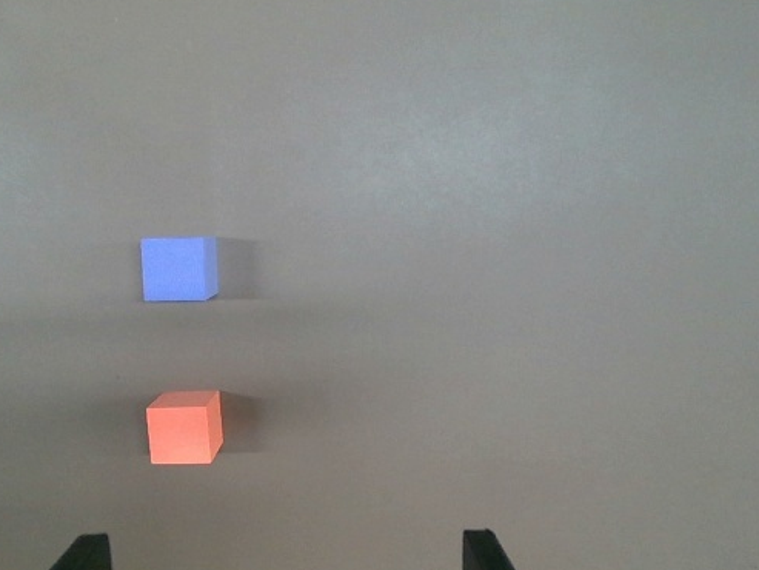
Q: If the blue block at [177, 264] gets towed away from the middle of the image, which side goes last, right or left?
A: Right.
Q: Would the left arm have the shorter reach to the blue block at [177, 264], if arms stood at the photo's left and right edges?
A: Yes.
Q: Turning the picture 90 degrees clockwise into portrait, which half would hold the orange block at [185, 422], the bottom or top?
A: Top.
